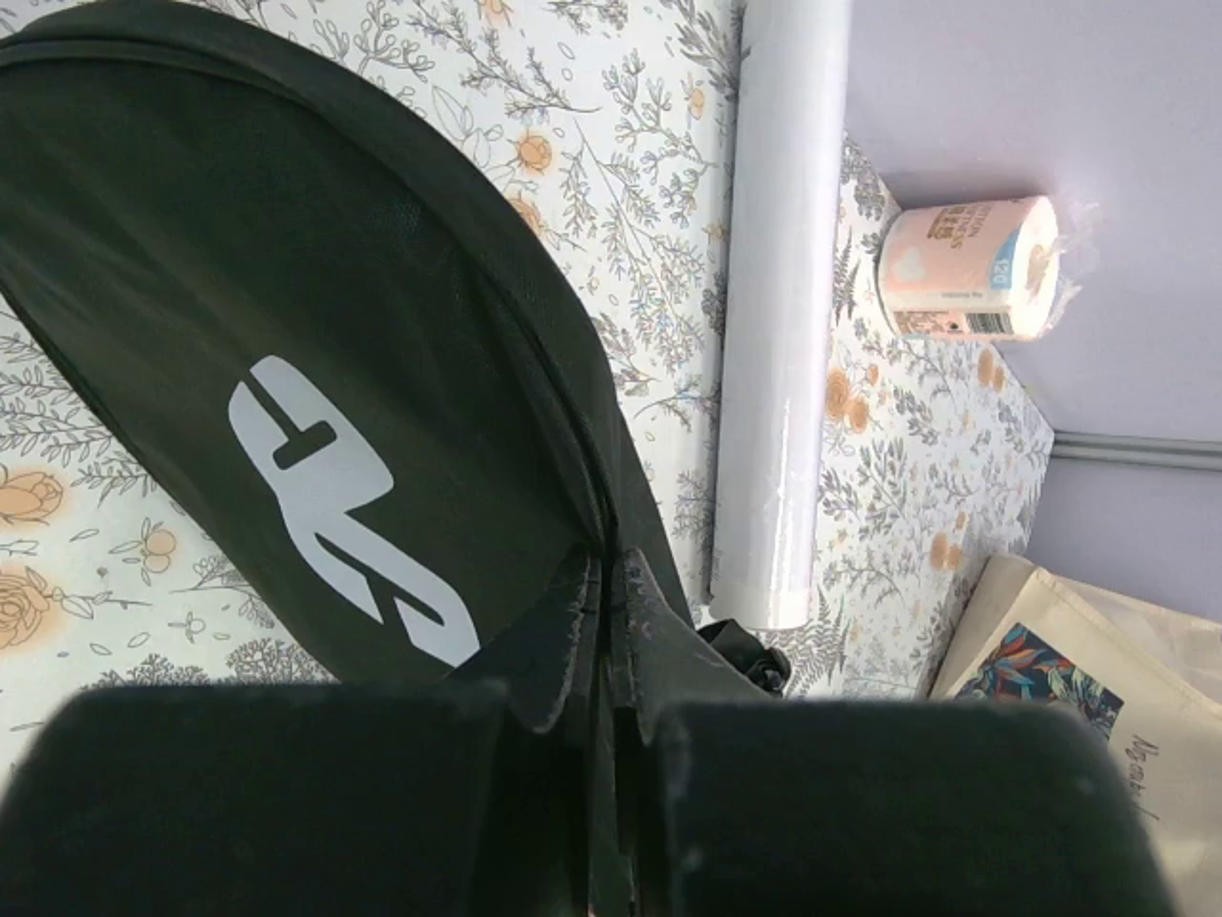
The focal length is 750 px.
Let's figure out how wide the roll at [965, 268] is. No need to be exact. 14cm
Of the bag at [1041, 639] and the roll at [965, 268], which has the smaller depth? the roll
